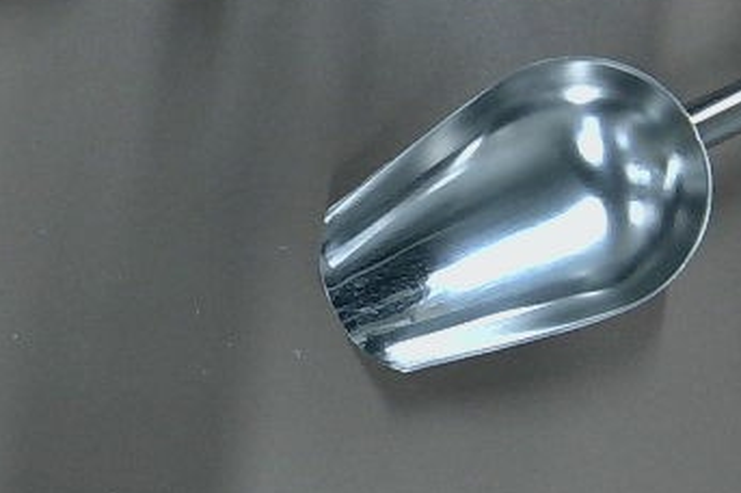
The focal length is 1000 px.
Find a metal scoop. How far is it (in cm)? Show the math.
Position in the image: (547, 208)
Endpoints: (587, 59), (686, 258)
Size in the image = √((686 - 587)² + (258 - 59)²) = 222 px
Real size ≈ 8.1 cm
Distance from the camera = focal length × real size / size in the image = 1000 × 8.1 / 222 = 36.5 cm
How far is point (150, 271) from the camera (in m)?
0.41
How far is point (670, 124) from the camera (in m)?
0.36
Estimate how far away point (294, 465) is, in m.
0.40
